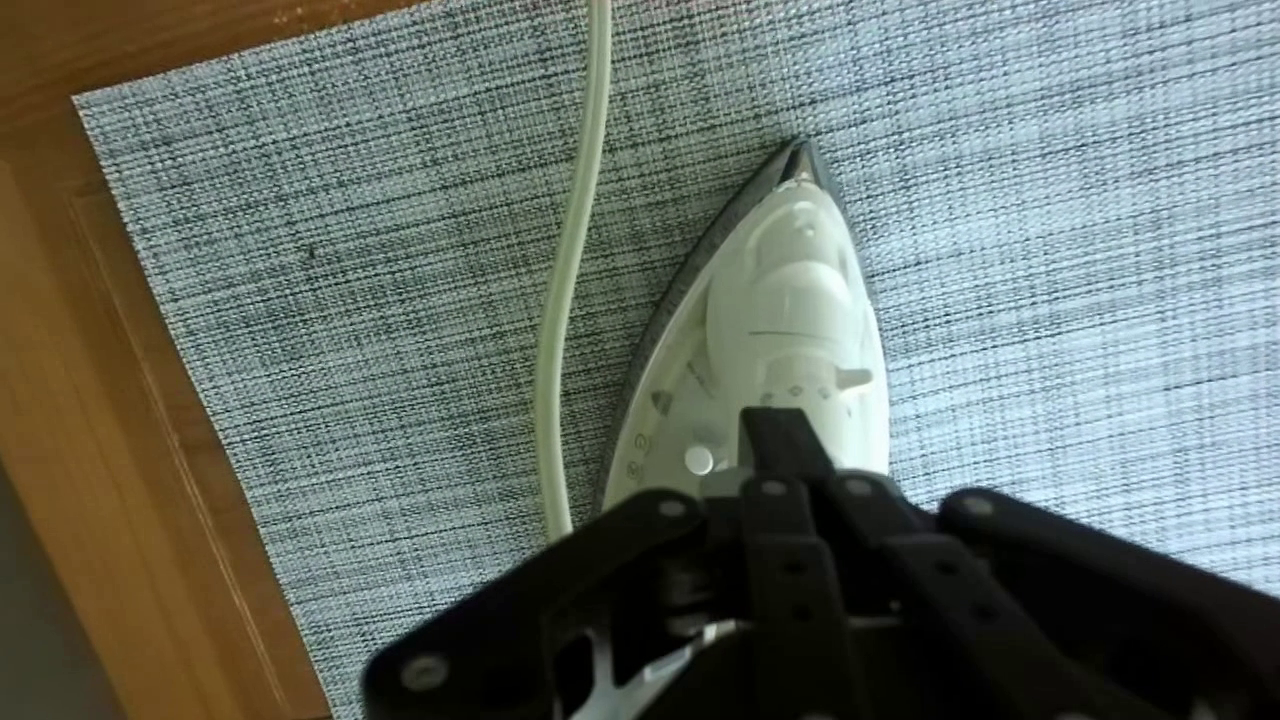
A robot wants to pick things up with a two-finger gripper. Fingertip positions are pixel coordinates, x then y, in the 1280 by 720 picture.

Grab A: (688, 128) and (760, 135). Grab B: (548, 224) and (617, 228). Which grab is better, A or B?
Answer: B

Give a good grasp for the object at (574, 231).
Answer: [[537, 203], [631, 220]]

